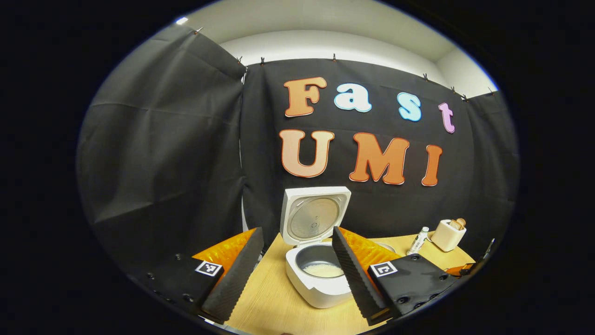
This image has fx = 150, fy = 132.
the depth at pixel (228, 133)? Tell me briefly. Answer: About 845 mm from the camera.
what is distance of pixel (358, 96) to the camera
Tell me briefly. Answer: Estimated at 780 mm.
quick check: pixel (205, 184) or pixel (346, 251) closer to cam? Tell me briefly. Answer: That's pixel (346, 251).
